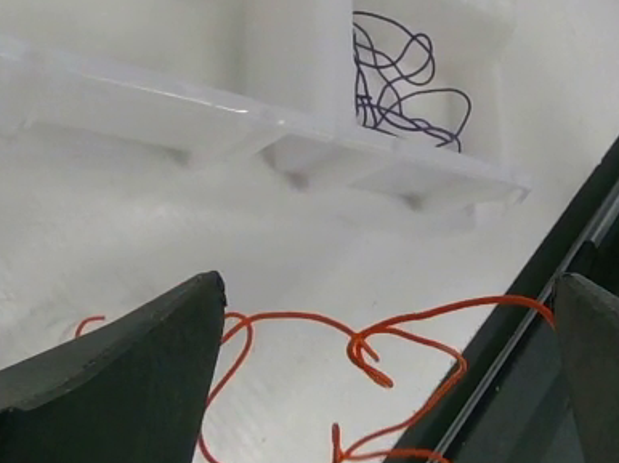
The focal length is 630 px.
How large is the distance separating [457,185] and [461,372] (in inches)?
5.06

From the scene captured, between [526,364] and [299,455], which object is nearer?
[299,455]

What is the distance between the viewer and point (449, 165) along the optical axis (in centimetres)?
32.8

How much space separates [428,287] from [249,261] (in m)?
0.130

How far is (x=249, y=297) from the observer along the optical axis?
336mm

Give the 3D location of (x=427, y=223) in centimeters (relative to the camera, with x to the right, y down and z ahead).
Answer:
(7.9, -0.5, 41.8)

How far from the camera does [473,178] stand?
34.5cm

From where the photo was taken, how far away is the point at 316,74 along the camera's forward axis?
29.4cm

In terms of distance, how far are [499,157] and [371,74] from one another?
0.103m

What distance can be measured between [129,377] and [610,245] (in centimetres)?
51.2

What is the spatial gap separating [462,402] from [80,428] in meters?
0.354

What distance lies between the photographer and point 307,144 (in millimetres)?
302

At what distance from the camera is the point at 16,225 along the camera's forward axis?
0.284 meters

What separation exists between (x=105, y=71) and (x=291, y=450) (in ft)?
0.676

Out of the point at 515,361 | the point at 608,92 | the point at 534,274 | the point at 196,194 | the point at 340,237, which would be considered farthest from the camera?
the point at 608,92

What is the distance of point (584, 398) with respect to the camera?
0.404ft

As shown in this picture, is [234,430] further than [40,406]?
Yes

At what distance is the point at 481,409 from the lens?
0.410m

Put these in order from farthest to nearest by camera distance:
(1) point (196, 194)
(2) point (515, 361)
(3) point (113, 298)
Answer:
1. (2) point (515, 361)
2. (1) point (196, 194)
3. (3) point (113, 298)

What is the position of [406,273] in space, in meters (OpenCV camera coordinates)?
(0.062, 0.027, 0.399)

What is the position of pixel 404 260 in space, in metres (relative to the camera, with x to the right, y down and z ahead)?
(0.061, 0.018, 0.400)

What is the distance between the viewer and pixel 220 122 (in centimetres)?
27.1

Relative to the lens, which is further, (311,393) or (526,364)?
(526,364)
